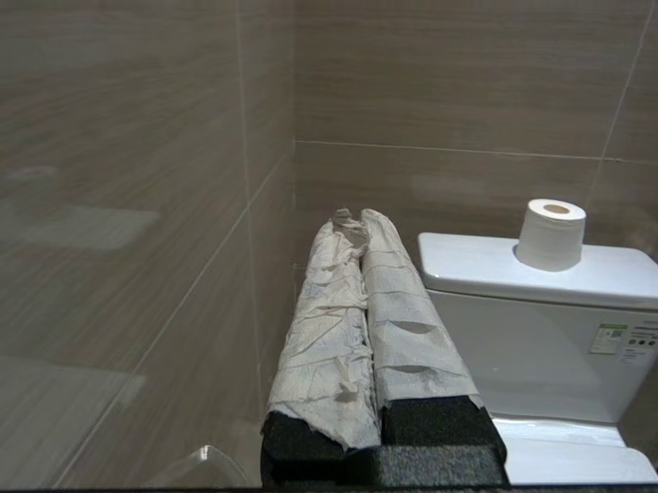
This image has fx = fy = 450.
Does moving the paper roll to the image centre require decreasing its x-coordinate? yes
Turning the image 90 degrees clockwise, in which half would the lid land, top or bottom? bottom
